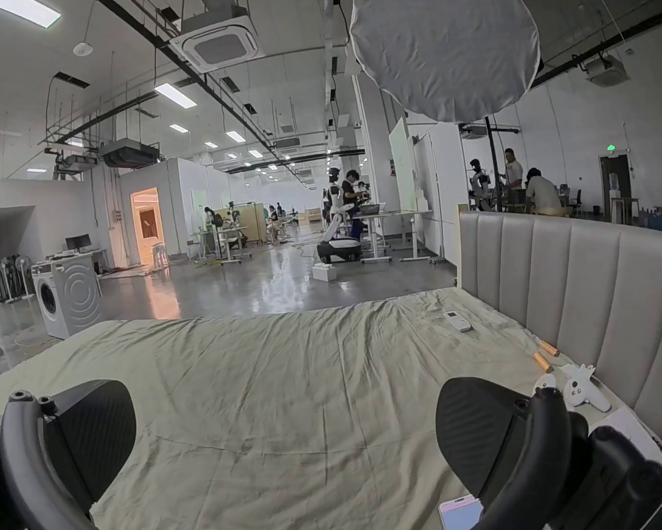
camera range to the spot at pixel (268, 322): 1.10 meters
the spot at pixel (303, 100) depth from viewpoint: 7.33 meters
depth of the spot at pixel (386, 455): 0.41 meters
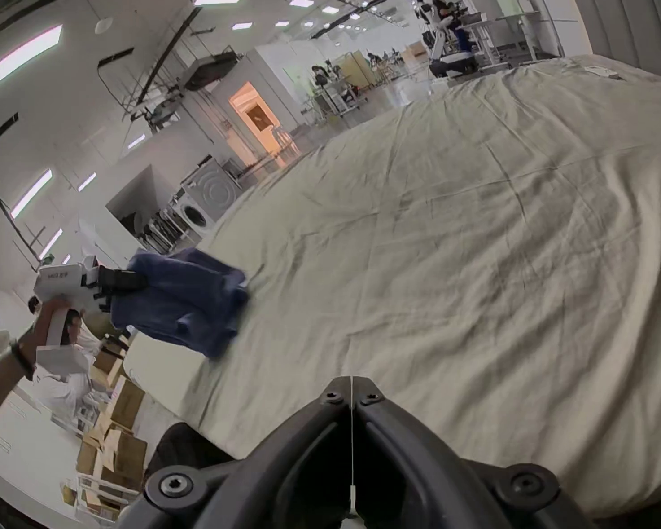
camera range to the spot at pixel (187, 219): 2.83 meters
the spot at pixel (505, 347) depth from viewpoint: 0.16 meters
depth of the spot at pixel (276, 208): 0.74 meters
